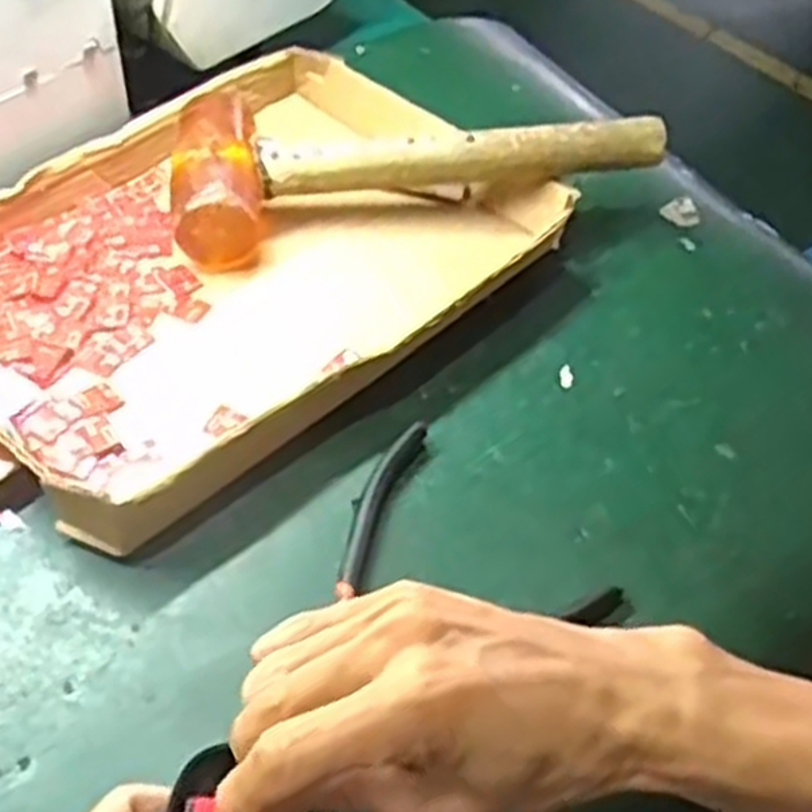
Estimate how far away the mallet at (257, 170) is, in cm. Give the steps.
Opposite edges: (171, 161), (662, 161)
True size ≈ 28.4 cm
Apparent size = 662 - 171 = 491 px
Focal length ≈ 1050 px
Distance from the camera = focal length * true size / apparent size = 1050 * 28.4 / 491 = 60.7 cm
